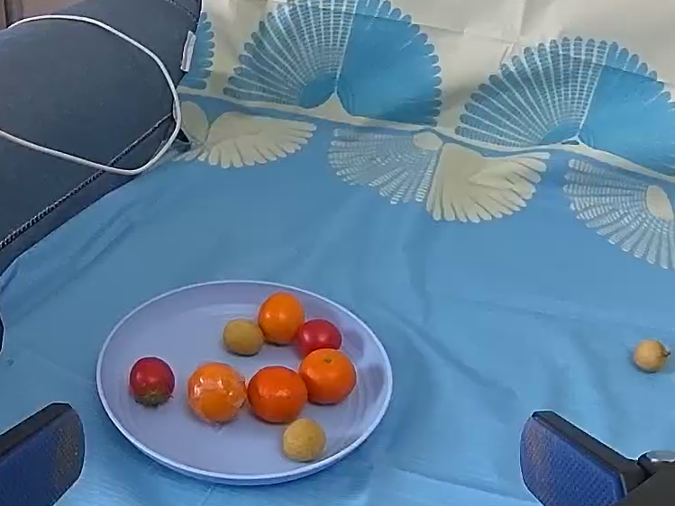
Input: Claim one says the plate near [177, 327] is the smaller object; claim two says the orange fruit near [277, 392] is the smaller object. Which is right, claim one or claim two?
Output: claim two
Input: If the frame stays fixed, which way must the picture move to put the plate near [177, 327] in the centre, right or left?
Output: right
